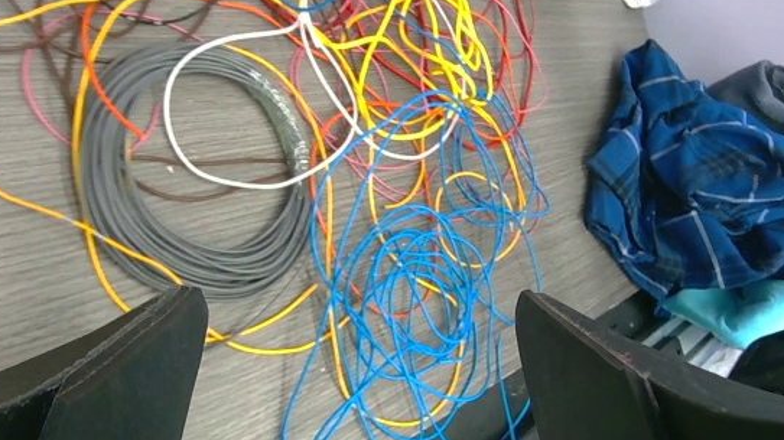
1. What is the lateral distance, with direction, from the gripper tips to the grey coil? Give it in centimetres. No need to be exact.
6 cm to the left
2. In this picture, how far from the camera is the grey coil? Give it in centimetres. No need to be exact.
26 cm
